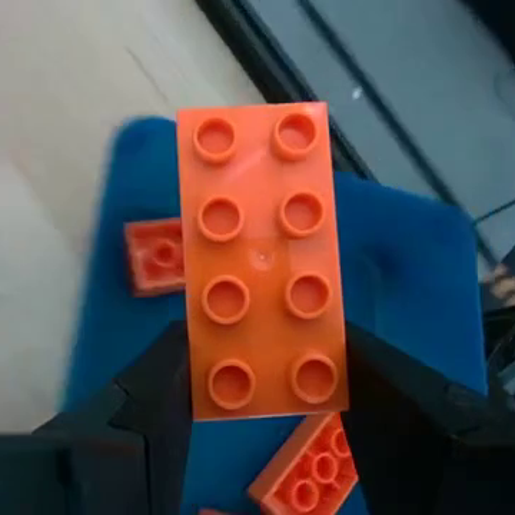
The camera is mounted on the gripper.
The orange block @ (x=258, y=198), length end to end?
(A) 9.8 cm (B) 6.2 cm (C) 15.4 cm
B
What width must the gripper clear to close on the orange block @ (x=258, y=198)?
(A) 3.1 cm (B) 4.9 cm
A
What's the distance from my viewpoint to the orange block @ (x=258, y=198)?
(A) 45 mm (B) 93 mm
B
